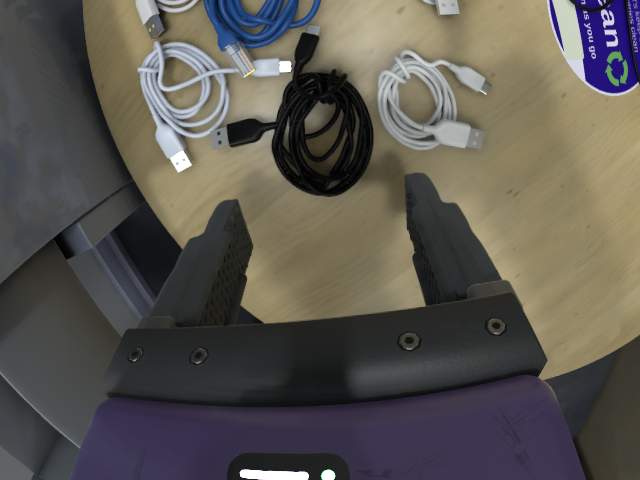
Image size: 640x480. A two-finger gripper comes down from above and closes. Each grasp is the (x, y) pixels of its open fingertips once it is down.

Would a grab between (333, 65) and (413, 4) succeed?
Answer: No

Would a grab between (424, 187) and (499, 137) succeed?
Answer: No

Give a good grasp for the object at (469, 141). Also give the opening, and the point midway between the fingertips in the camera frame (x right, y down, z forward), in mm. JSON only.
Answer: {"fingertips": [[392, 44], [464, 161]], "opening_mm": 89, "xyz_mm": [69, -83, 186]}

